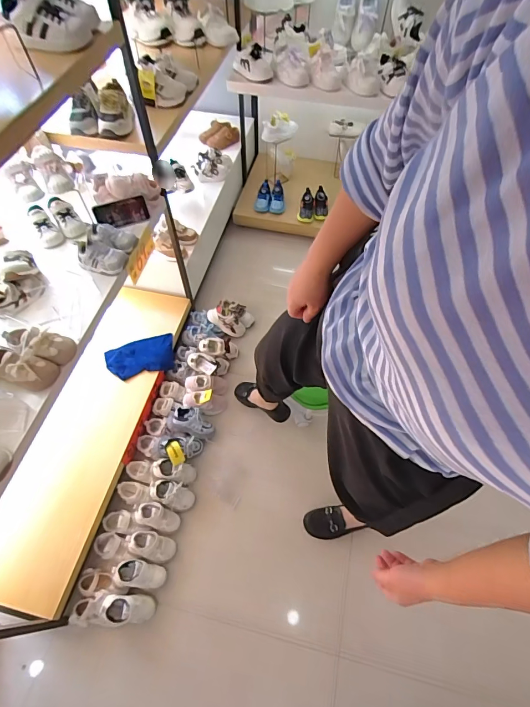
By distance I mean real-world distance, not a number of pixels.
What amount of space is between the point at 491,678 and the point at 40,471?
1524 mm

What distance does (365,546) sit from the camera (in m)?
1.171

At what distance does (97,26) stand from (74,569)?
134.9cm

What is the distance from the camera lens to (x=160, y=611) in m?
1.079

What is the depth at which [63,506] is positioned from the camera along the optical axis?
1211mm

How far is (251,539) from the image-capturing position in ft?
3.964

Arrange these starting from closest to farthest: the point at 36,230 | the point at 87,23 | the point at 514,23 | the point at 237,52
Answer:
the point at 514,23 < the point at 87,23 < the point at 36,230 < the point at 237,52

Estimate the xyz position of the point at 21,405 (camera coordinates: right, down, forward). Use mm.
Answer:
(-511, 109, 787)

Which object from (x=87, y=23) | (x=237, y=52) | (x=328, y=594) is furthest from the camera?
(x=237, y=52)

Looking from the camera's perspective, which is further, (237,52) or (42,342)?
(237,52)

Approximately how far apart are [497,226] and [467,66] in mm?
110

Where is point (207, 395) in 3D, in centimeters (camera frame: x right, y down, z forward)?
(-20.6, 15.0, 134.1)

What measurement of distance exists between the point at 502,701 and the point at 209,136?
239.0 cm

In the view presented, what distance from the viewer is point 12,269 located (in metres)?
0.876

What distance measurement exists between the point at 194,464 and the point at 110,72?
1.383 metres

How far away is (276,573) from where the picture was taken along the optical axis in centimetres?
115.9

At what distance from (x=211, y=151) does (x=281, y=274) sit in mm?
688

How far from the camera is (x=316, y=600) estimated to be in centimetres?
111.8

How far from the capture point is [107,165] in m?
1.688

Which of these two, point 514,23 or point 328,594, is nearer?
point 514,23

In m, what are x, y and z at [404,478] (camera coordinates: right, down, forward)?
(0.168, 0.150, 0.450)

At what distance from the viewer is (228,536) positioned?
1207mm

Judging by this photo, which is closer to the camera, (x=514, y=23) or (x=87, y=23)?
(x=514, y=23)
